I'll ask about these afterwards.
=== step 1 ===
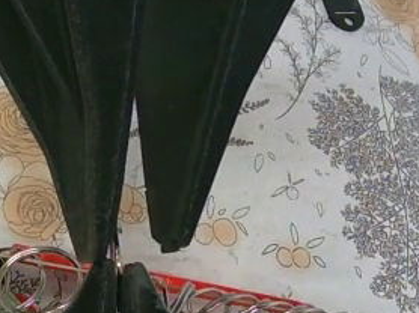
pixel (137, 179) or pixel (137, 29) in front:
pixel (137, 29)
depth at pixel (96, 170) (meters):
0.12
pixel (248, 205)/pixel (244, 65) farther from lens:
pixel (248, 205)
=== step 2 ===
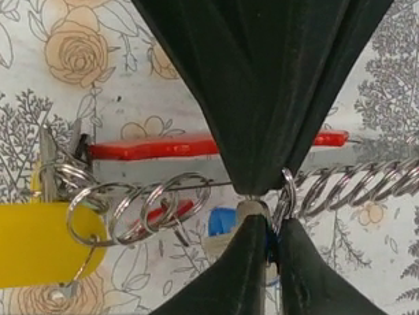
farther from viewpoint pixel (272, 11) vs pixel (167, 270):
pixel (167, 270)
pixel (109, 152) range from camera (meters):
0.24
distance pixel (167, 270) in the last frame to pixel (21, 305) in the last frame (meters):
0.06
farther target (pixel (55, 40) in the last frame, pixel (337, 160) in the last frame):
pixel (337, 160) in the last frame
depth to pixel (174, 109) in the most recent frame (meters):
0.25
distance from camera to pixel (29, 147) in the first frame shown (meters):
0.24
